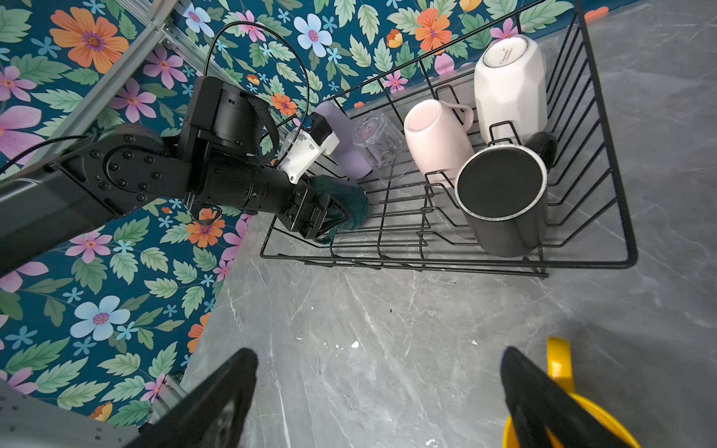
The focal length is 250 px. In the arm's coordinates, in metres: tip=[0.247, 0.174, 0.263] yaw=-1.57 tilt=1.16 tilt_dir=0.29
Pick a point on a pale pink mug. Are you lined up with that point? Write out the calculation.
Pale pink mug: pixel (437, 139)
Where the gripper would land if lowered vertically: (505, 385)
Error right in the image ≈ 0.012 m (measured in the arm's xy plane; from this camera angle, the point appears left of the landing spot)
Error up in the image ≈ 0.241 m
Image right, in the arm's axes = (cos(yaw), sin(yaw)) = (cos(-1.57), sin(-1.57)) = (0.001, -1.000)
Image up, in the arm's axes = (-sin(yaw), cos(yaw)) = (1.000, 0.001)
Move = error right × image right + error up × image up = 0.012 × (0.001, -1.000) + 0.241 × (1.000, 0.001) = (0.241, -0.012) m
Goal = tip + move = (0.247, 0.174) + (0.241, -0.012) = (0.488, 0.162) m
Length of the move = √(0.241² + (-0.012)²) = 0.241 m
Lined up (within 0.02 m)? 0.241 ≥ 0.02, so no
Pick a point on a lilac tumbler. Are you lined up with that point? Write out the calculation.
Lilac tumbler: pixel (347, 156)
Where the gripper would land if lowered vertically: (505, 385)
Error right in the image ≈ -0.158 m
Error up in the image ≈ 0.339 m
Image right, in the arm's axes = (cos(yaw), sin(yaw)) = (cos(-1.57), sin(-1.57)) = (0.001, -1.000)
Image up, in the arm's axes = (-sin(yaw), cos(yaw)) = (1.000, 0.001)
Move = error right × image right + error up × image up = -0.158 × (0.001, -1.000) + 0.339 × (1.000, 0.001) = (0.339, 0.158) m
Goal = tip + move = (0.247, 0.174) + (0.339, 0.158) = (0.586, 0.332) m
Length of the move = √(0.339² + 0.158²) = 0.374 m
Lined up (within 0.02 m)? 0.374 ≥ 0.02, so no
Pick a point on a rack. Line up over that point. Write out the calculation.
Rack: pixel (412, 238)
Where the gripper would land if lowered vertically: (505, 385)
Error right in the image ≈ -0.085 m
Error up in the image ≈ 0.192 m
Image right, in the arm's axes = (cos(yaw), sin(yaw)) = (cos(-1.57), sin(-1.57)) = (0.001, -1.000)
Image up, in the arm's axes = (-sin(yaw), cos(yaw)) = (1.000, 0.001)
Move = error right × image right + error up × image up = -0.085 × (0.001, -1.000) + 0.192 × (1.000, 0.001) = (0.192, 0.085) m
Goal = tip + move = (0.247, 0.174) + (0.192, 0.085) = (0.439, 0.259) m
Length of the move = √(0.192² + 0.085²) = 0.210 m
Already lined up (within 0.02 m)? 0.210 ≥ 0.02, so no
